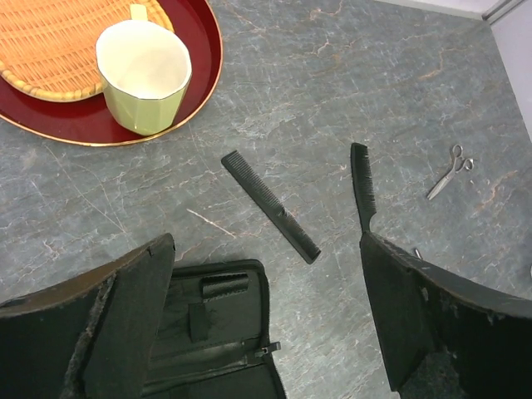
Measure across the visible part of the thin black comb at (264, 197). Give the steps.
Physical size ≈ 18.2 cm
Edges: (228, 155), (315, 257)
Size in pixels = √((315 − 228)² + (257 − 155)²) = 134 px
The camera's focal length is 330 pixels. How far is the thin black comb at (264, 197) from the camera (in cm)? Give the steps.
Distance = focal length × physical size / size in pixels = 330 × 18.2 / 134 = 44.8 cm
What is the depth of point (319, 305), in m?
0.43
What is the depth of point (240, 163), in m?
0.44
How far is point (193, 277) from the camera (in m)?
0.36
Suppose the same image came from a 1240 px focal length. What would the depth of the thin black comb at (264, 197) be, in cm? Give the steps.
Distance = focal length × physical size / size in pixels = 1240 × 18.2 / 134 = 168.4 cm
